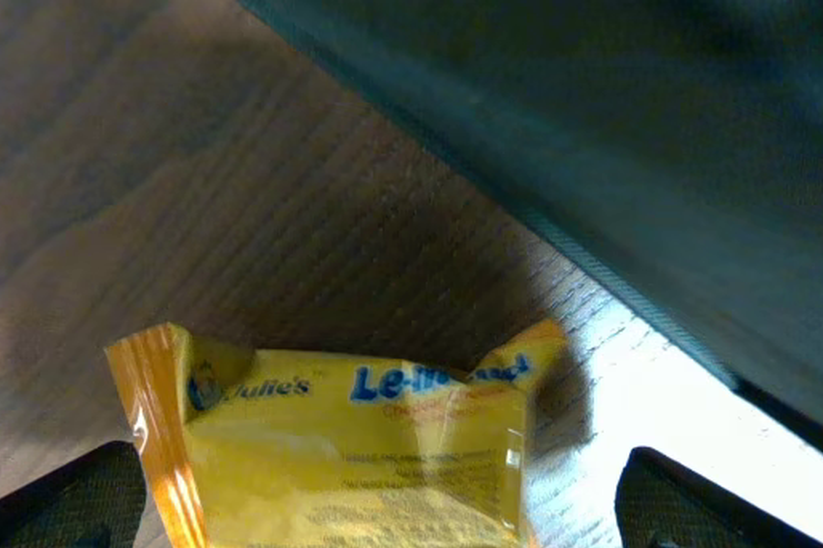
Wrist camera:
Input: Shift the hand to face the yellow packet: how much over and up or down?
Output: 0.6 centimetres to the left, 1.1 centimetres up
